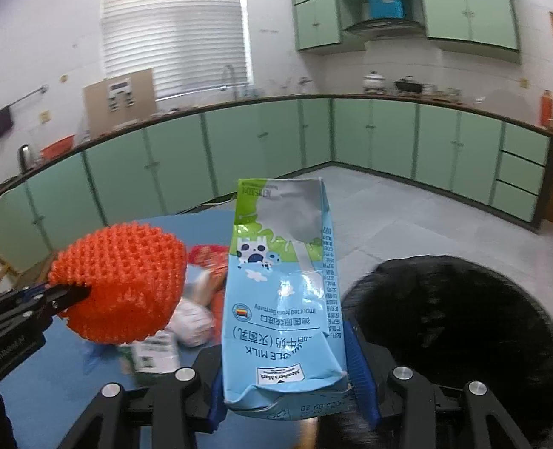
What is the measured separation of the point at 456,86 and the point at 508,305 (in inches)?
97.57

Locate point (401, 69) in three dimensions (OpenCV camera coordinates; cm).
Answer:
(124.9, -166.8, 215.8)

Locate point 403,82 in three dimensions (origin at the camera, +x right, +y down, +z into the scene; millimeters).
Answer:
(1086, -1316, 1893)

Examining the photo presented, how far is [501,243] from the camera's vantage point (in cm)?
119.6

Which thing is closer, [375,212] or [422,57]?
[375,212]

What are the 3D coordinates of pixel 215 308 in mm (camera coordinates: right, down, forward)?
(-82, 108, 326)

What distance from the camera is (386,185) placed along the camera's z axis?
2144 mm

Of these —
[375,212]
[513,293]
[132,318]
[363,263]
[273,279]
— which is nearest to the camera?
[273,279]

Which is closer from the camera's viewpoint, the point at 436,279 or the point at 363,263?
the point at 436,279

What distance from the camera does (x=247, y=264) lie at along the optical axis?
121 millimetres

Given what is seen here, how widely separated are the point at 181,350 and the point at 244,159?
1.932 metres

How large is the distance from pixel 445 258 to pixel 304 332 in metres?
0.337

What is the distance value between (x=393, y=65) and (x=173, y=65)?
2.157m

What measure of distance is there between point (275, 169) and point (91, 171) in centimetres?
152.1

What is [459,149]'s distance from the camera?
63.27 inches

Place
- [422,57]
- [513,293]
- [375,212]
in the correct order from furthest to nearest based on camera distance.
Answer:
[422,57], [375,212], [513,293]

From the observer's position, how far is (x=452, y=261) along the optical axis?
1.072ft

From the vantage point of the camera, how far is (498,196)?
1.446m

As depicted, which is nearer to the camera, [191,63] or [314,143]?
[191,63]

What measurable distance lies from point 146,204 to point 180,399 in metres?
1.874

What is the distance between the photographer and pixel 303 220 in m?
0.133

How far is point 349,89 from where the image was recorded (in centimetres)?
277.5

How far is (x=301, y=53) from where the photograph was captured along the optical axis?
265.2cm
